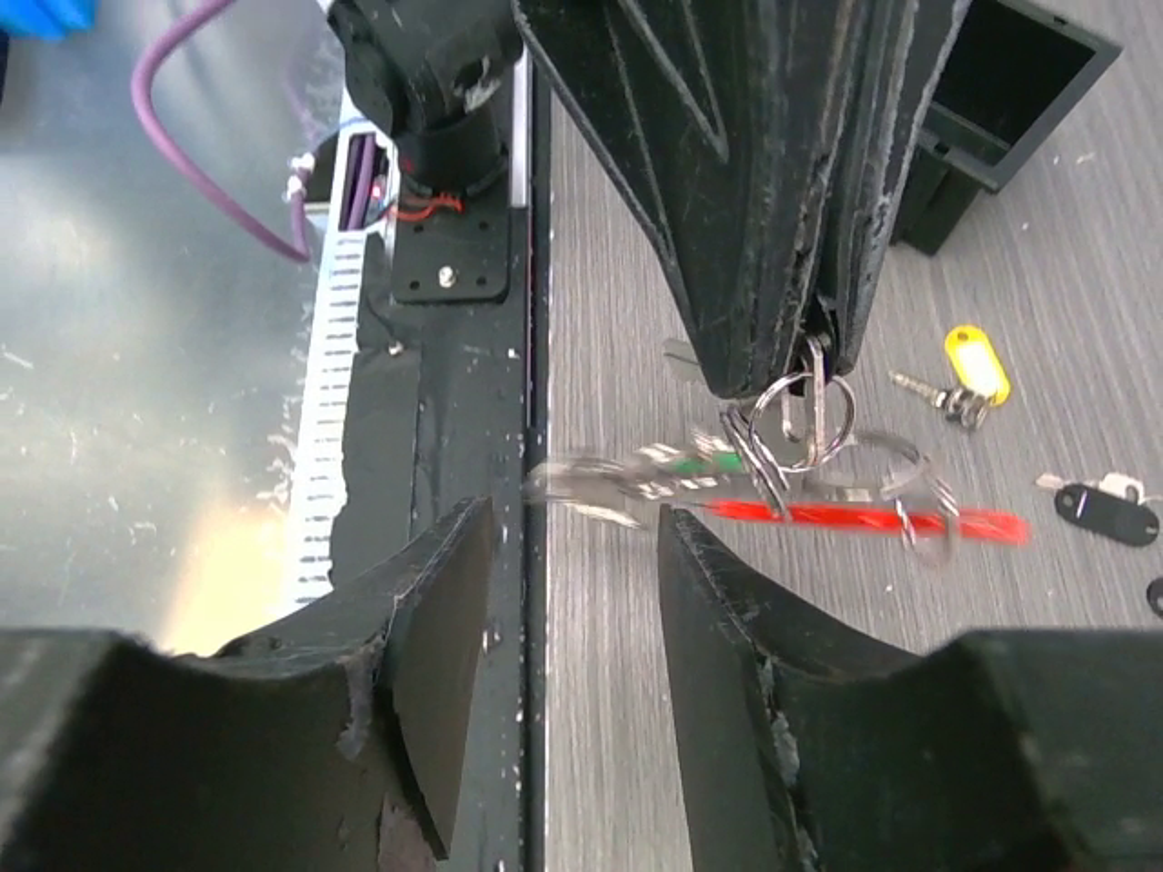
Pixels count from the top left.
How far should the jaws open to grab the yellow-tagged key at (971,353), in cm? around 2.4 cm
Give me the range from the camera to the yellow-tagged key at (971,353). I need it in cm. around 39.0 cm
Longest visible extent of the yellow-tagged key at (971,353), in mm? around 48 mm
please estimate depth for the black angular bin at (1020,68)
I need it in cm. around 39.8 cm
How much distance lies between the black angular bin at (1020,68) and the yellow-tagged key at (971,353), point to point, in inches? around 6.5 in
